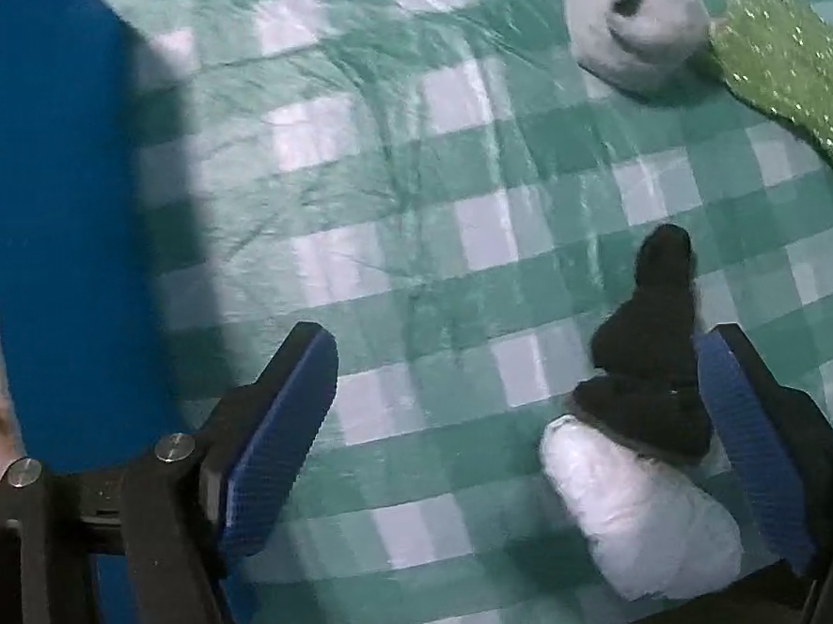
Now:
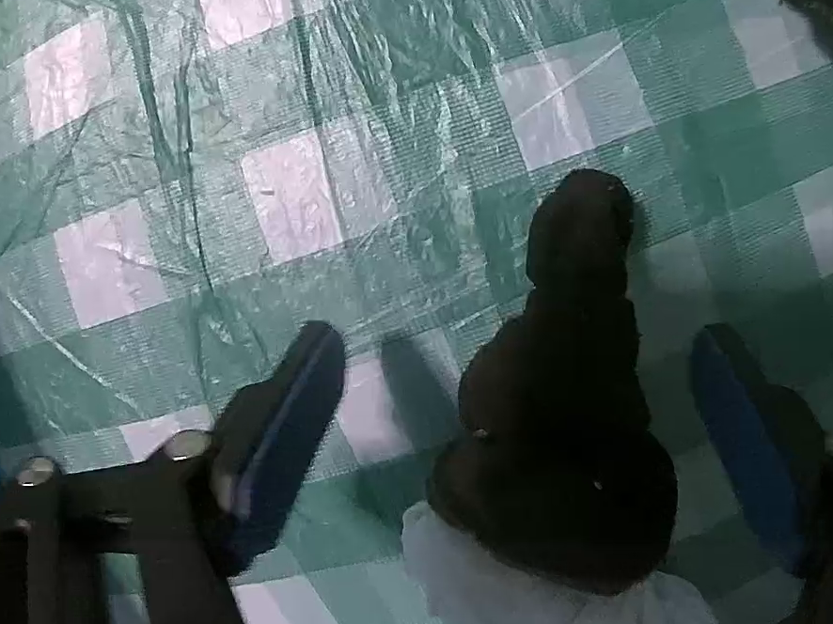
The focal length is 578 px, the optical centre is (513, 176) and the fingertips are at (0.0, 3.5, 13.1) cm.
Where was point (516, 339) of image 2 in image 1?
[626, 316]
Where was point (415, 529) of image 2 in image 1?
[554, 437]
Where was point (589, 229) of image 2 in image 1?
[671, 256]
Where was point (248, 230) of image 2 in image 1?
[455, 249]
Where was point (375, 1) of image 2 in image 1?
[544, 117]
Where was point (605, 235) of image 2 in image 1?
[680, 260]
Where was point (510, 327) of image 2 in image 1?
[622, 310]
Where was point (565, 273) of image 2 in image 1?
[657, 279]
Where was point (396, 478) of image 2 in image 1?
[533, 417]
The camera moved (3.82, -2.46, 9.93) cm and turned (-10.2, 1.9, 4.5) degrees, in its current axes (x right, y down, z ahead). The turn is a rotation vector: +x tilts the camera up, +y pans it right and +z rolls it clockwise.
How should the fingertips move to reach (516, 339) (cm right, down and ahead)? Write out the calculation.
Match in image 1: (626, 316)
Lens distortion: small
With the camera's turn undone = (626, 316) rotated by (10.2, -1.9, -4.5) degrees = (610, 202)
Shift in y = 202 - 339 = -137 px
Pixels from centre = 202 - 176 = 26 px
Depth = (focal length * move down - pixels from centre * move ahead) / shift = (578 * (-2.46) - 26 * 9.93) / (-137) = (-1421.88 - 258.18) / (-137) = -1680.06 / (-137) = 12.3 cm
Right of the camera = (x - centre x) * depth / focal length = (516 - 513) * 12.3 / 578 = 0.1 cm
Down from the camera = (y - centre y) * depth / focal length = (339 - 176) * 12.3 / 578 = 3.5 cm
From the fingertips = (right, down, depth) - fingertips = (0.1, 3.5, 12.3) - (0.0, 3.5, 13.1) = (0.1, 0.0, -0.8) cm
Would closing now pinch that exact spot? yes
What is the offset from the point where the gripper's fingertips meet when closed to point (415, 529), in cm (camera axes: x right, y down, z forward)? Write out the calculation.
Match in image 1: (554, 437)
Lens distortion: too large to triangulate
Depth by eye ≈ 11.5 cm
Right of the camera ≈ -2.3 cm
Down from the camera ≈ 8.2 cm
From the fingertips = (right, down, depth) - fingertips = (-2.3, 8.2, 11.5) - (0.0, 3.5, 13.1) = (-2.3, 4.7, -1.6) cm
Would closing now pinch that exact spot? no
